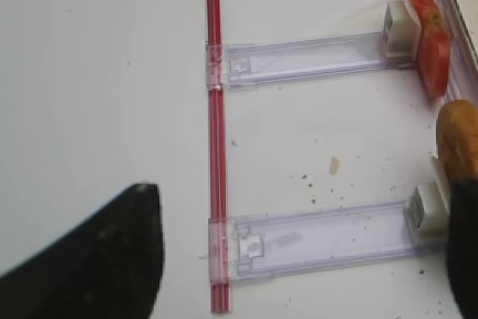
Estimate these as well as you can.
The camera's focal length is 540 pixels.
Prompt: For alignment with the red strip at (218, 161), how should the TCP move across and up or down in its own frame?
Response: left by 2.2 in; down by 4.1 in

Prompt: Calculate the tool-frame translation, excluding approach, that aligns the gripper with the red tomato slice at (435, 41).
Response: right by 3.4 in; down by 1.0 in

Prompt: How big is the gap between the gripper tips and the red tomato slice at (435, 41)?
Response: 9.8 in

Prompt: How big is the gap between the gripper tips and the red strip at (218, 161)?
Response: 9.9 in

